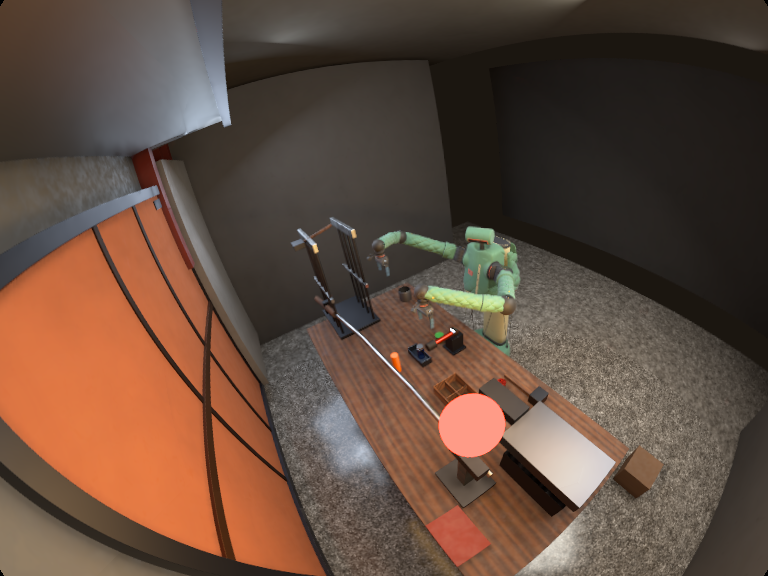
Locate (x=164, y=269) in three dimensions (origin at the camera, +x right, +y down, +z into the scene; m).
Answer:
(-1.353, -0.114, 1.409)

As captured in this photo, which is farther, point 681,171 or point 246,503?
point 681,171

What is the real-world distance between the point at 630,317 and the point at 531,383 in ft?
8.288

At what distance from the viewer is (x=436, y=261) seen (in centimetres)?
463.9

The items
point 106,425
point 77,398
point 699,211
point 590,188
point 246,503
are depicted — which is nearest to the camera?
point 77,398

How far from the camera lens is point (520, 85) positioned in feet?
13.042

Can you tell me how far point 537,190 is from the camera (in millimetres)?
4888

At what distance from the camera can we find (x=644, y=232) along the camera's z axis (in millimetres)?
3175

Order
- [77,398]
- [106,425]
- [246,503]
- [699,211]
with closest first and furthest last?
[77,398] < [106,425] < [246,503] < [699,211]

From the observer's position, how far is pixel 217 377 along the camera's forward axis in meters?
1.630

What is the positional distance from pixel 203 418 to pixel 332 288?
9.410 feet

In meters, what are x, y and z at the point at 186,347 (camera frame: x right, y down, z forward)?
(-1.121, 0.338, 1.340)

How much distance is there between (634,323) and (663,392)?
1.082 m

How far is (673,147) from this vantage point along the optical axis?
2.164m

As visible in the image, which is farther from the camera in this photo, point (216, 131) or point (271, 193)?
point (271, 193)

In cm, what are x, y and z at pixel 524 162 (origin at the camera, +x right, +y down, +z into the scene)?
(278.4, -248.7, 485.1)

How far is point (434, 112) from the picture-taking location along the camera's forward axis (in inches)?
138.45

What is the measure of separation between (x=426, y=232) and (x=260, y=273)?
97.55 inches

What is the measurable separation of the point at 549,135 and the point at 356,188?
367.1cm

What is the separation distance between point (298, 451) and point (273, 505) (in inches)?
40.33

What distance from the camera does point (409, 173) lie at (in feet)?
12.318

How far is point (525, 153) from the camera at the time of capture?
472.3cm

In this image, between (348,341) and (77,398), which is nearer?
(77,398)
